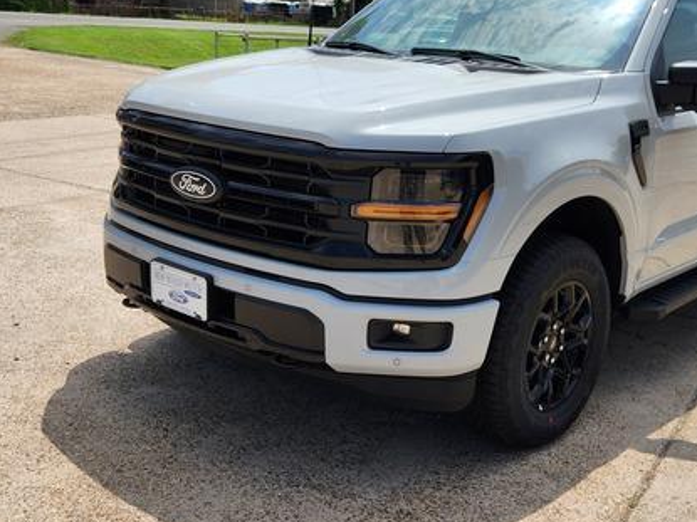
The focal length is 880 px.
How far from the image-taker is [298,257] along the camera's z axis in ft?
9.41

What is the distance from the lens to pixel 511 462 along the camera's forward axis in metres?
3.29

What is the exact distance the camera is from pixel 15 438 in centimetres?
339

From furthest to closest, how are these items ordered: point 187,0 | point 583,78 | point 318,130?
point 187,0, point 583,78, point 318,130

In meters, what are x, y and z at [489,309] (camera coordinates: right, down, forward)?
(0.46, 0.16, 2.87)

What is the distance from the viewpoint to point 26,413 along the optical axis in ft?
11.8

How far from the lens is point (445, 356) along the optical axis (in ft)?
9.29

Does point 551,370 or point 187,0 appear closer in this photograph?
point 551,370

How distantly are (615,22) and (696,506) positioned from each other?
6.54ft

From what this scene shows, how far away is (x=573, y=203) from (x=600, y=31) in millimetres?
911

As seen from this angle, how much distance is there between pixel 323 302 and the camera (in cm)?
279

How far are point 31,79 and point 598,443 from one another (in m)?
12.9

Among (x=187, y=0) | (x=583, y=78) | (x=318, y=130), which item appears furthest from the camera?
(x=187, y=0)

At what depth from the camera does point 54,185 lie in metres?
7.28

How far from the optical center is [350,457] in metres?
3.32

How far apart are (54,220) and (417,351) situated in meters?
4.12

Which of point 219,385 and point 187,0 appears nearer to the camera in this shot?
point 219,385

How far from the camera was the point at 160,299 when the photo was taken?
10.8 feet

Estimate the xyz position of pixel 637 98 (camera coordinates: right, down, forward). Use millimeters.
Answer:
(1167, -657, 3437)

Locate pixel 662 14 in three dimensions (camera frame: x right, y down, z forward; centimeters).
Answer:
(137, -108, 367)

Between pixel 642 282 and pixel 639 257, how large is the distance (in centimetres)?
16

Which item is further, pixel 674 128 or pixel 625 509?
pixel 674 128

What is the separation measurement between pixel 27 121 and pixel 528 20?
7.88m
